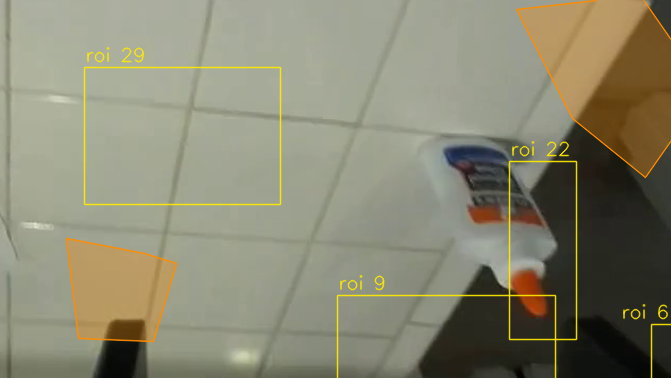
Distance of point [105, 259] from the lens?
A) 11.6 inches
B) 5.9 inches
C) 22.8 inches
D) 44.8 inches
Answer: C) 22.8 inches
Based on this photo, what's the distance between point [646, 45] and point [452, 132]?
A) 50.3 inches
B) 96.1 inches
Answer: A) 50.3 inches
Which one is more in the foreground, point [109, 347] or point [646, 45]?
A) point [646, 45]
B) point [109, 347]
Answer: B) point [109, 347]
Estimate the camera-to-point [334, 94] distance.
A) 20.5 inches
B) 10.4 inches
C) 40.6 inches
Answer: A) 20.5 inches
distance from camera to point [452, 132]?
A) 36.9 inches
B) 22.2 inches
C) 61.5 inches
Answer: B) 22.2 inches
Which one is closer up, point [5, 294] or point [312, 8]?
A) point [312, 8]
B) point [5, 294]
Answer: A) point [312, 8]
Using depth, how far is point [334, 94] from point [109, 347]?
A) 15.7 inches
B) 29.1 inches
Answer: A) 15.7 inches
